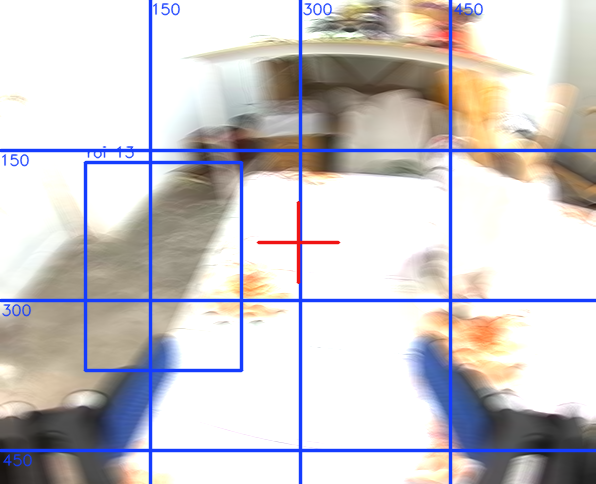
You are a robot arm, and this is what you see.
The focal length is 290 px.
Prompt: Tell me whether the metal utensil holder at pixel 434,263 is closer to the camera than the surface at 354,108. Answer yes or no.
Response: yes

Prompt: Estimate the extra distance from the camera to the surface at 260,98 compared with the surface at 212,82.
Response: roughly 0.684 metres

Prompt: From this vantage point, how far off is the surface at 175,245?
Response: roughly 1.159 metres

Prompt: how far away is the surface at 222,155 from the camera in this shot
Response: roughly 1.221 metres

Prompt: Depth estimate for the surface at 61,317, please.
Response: roughly 0.872 metres

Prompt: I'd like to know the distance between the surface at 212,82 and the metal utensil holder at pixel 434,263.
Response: roughly 1.081 metres

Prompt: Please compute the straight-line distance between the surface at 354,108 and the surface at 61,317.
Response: roughly 1.570 metres

